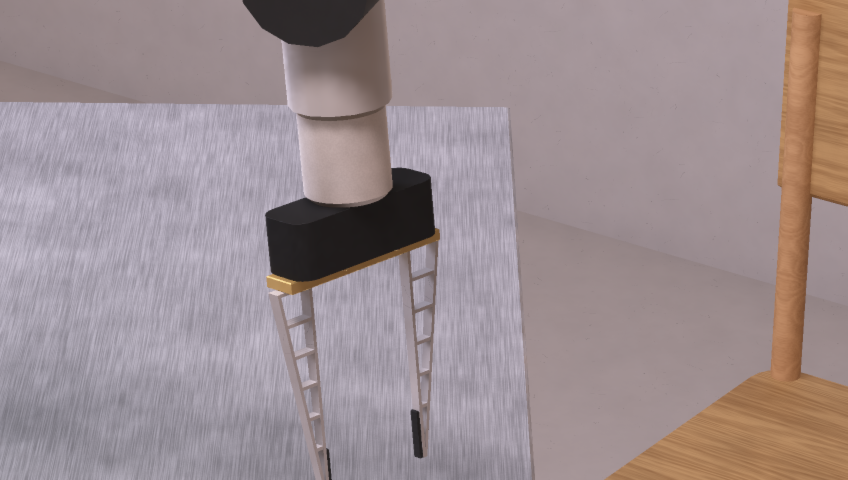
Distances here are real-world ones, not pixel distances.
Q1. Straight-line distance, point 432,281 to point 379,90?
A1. About 0.12m.

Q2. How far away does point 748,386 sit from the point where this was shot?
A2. The camera is 3.04m from point 748,386.

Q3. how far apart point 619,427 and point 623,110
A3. 0.59m or so.

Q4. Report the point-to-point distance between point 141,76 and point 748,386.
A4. They're about 2.03m apart.

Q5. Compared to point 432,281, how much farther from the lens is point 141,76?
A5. Approximately 3.29m.

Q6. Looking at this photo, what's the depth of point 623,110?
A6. I'd estimate 4.40m.

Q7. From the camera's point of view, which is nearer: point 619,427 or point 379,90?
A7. Point 379,90.

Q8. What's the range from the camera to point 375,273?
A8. Depth: 2.08m.

